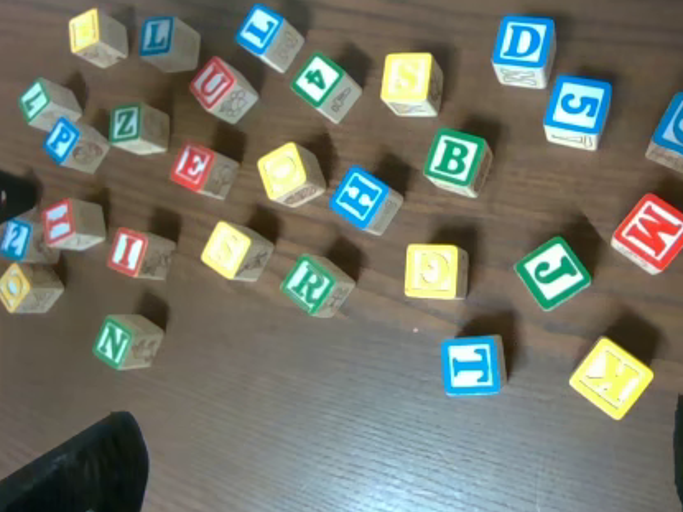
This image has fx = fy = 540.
The image puts the spot at pixel (665,369) at a depth of 270 millimeters.
The depth of the spot at pixel (223,183) is 396 millimeters.
Comparing the spot at pixel (632,129) and the spot at pixel (346,252), the more distant object is the spot at pixel (346,252).
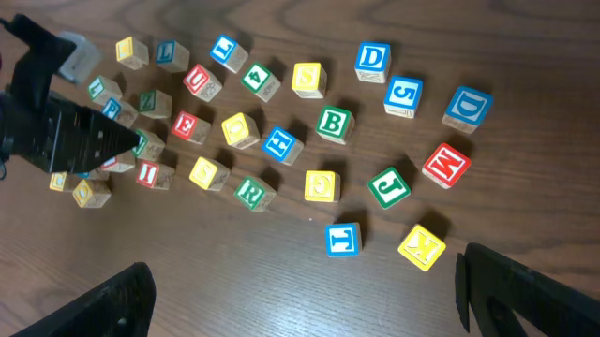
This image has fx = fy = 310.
The image puts the spot at pixel (250,241) at a depth of 356 millimeters.
The depth of the spot at pixel (80,101) is 492 millimeters.
Comparing the spot at pixel (352,214) and the spot at pixel (274,71), the more distant object is the spot at pixel (274,71).
